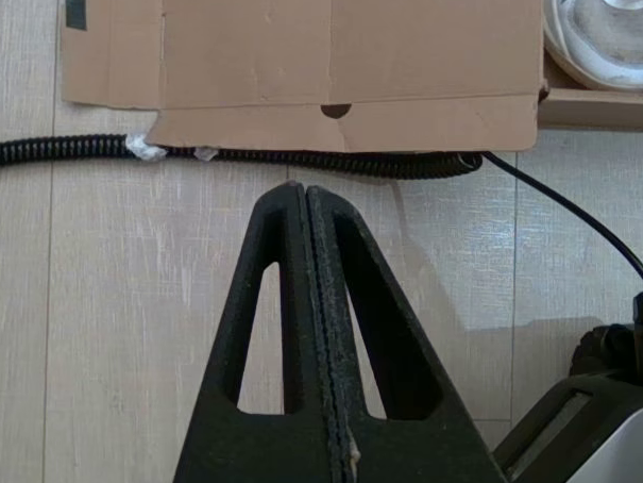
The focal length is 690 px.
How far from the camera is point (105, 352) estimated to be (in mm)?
601

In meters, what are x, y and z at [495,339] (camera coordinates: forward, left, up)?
(0.644, -0.155, -0.088)

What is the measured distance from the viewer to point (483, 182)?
63.9 cm

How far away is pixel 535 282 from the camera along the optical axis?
0.648 m

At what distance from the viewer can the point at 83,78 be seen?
23.28 inches

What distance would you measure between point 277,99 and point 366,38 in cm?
8.7

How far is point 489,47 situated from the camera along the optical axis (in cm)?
53.0

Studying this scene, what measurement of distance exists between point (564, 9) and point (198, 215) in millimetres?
361

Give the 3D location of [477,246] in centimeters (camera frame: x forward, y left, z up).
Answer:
(64.0, -13.9, -0.4)

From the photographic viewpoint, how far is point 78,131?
59.4cm

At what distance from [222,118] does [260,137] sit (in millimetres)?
42

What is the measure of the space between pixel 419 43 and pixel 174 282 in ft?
0.947

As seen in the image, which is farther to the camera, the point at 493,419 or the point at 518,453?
the point at 493,419

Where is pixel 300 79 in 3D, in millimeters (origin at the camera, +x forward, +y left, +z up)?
(575, 19, 136)

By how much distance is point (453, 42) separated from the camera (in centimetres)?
53.8

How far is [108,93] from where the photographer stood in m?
0.594

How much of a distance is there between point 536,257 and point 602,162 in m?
0.106

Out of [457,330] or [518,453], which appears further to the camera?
[457,330]

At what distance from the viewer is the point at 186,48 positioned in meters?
0.596

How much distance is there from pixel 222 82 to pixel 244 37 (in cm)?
4.2
